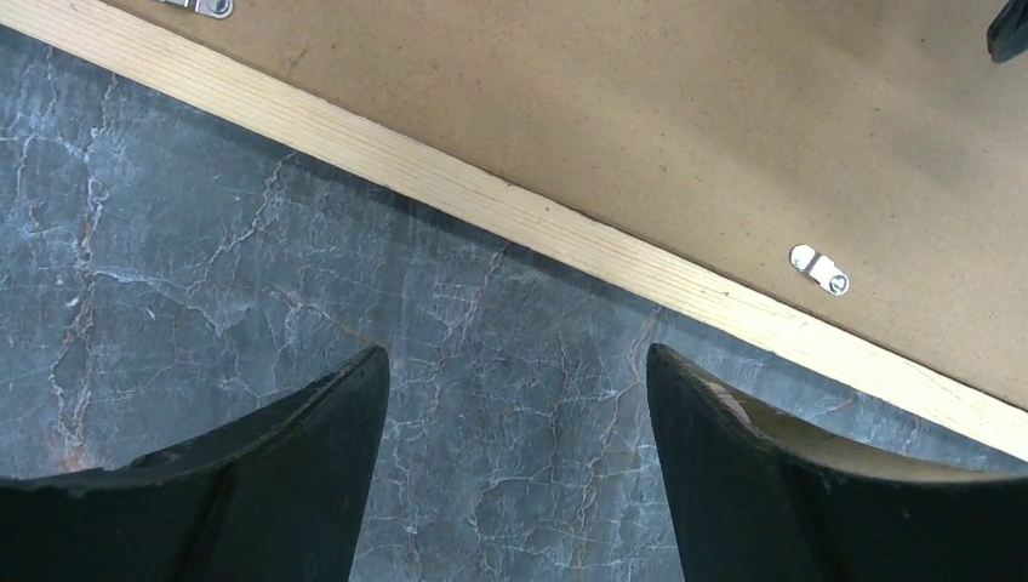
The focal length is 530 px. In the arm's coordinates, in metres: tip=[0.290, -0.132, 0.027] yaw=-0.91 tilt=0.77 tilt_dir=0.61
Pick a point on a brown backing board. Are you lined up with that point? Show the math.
Brown backing board: pixel (750, 127)
Spot straight below the gripper: (512, 343)
Error right in the picture ≈ 0.072 m
Error up in the picture ≈ 0.067 m
Picture right, in the arm's axes = (cos(yaw), sin(yaw)) = (cos(-0.91), sin(-0.91)) = (0.614, -0.790)
Picture up, in the arm's axes = (-sin(yaw), cos(yaw)) = (0.790, 0.614)
Move = error right × picture right + error up × picture up = 0.072 × (0.614, -0.790) + 0.067 × (0.790, 0.614) = (0.097, -0.016) m
Target = tip + move = (0.290, -0.132) + (0.097, -0.016) = (0.387, -0.148) m
Length of the move = √(0.097² + (-0.016)²) = 0.098 m
Lined up (within 0.02 m)? 0.098 ≥ 0.02, so no
